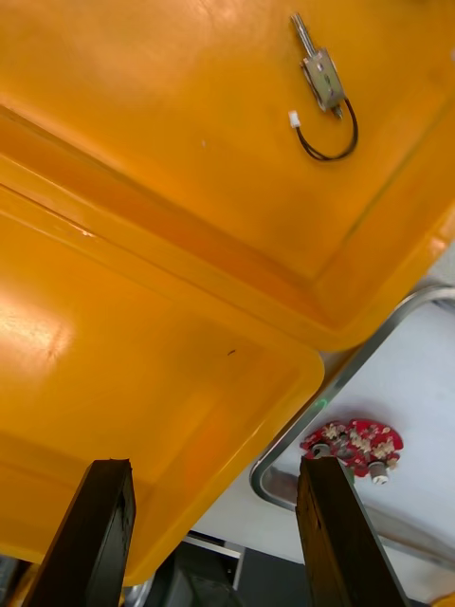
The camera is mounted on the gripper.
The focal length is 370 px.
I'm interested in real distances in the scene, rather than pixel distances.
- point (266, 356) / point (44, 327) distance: 0.177 metres
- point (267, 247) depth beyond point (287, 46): 0.054 metres
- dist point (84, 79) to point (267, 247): 0.158 metres
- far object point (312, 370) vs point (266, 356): Point (266, 356)
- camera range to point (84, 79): 0.221 metres
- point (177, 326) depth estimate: 0.297 metres
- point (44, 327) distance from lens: 0.292 metres
